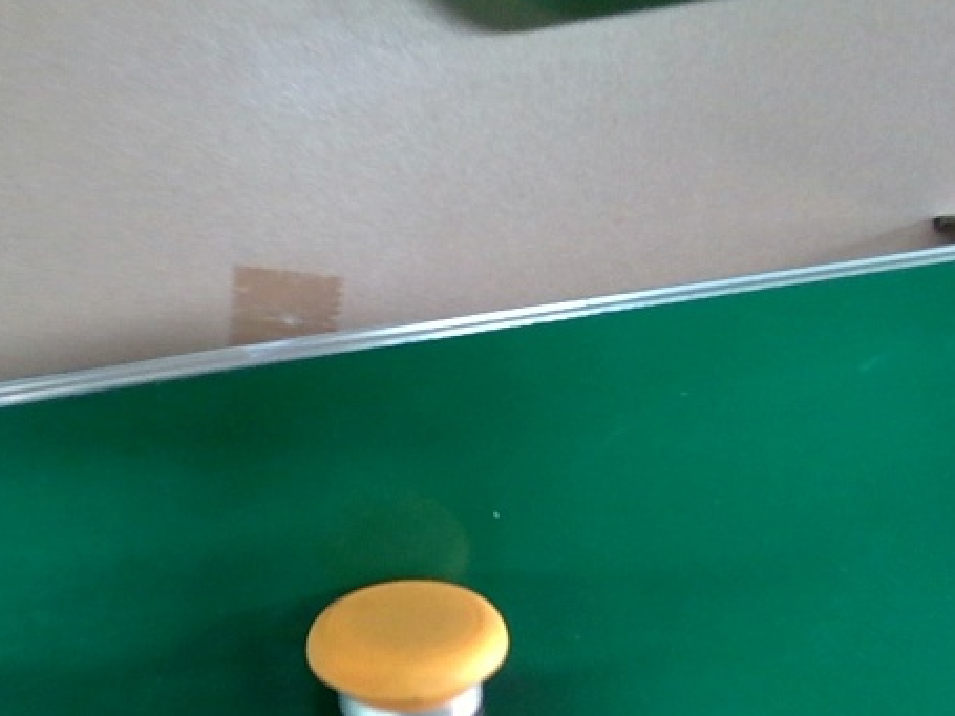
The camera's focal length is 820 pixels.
the yellow-capped button max extent (mm): 39
